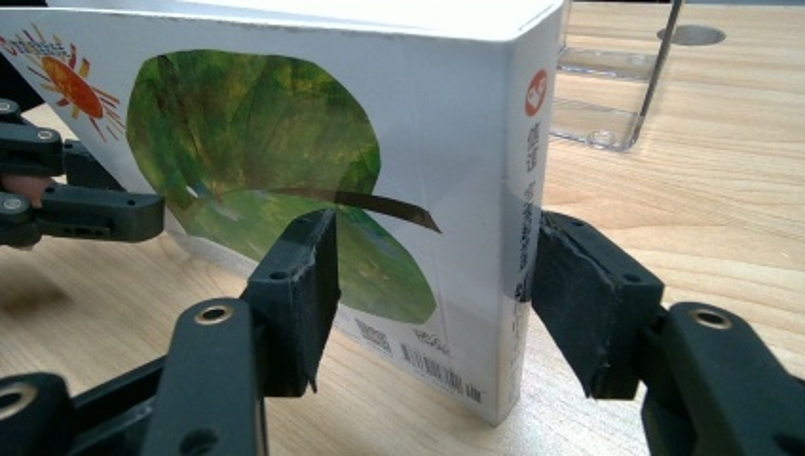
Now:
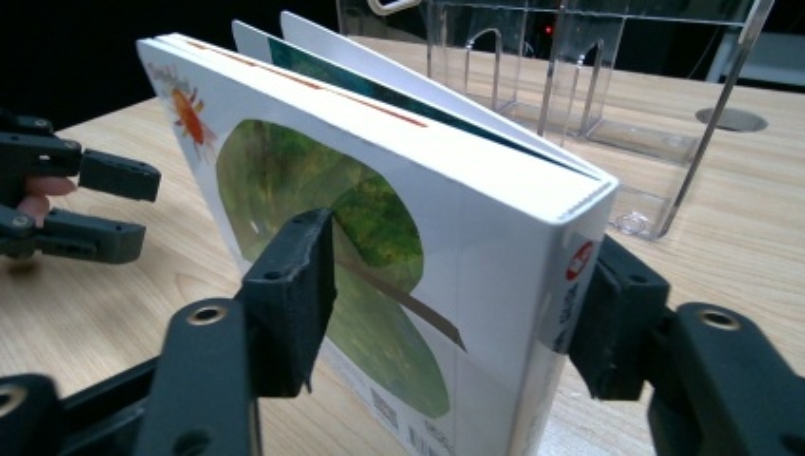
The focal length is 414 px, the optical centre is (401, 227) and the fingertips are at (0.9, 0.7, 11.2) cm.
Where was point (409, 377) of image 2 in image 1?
[389, 289]
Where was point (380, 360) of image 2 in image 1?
[358, 283]
